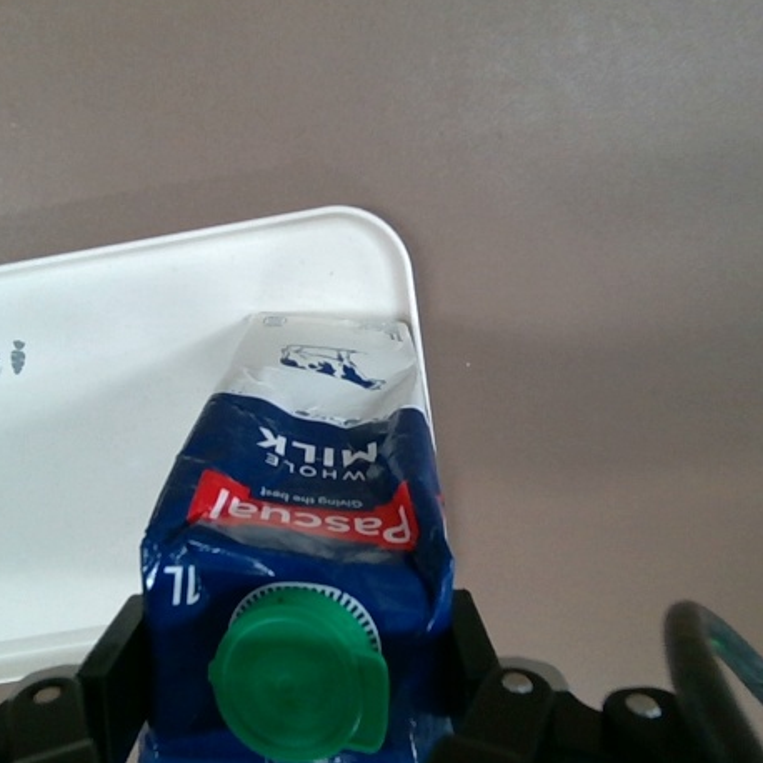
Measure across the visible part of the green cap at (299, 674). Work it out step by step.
Actual span ≈ 3.4 cm
Endpoints: (209, 674), (387, 674)
Span in pixels = 387 - 209 = 178 px
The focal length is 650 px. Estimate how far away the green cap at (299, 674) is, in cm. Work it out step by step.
Depth = focal length * actual span / span in pixels = 650 * 3.4 / 178 = 12.4 cm
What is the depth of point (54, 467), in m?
0.324
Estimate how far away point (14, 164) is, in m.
0.286
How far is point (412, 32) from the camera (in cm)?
27.7
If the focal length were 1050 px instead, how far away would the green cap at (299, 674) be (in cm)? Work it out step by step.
Depth = focal length * actual span / span in pixels = 1050 * 3.4 / 178 = 20.1 cm
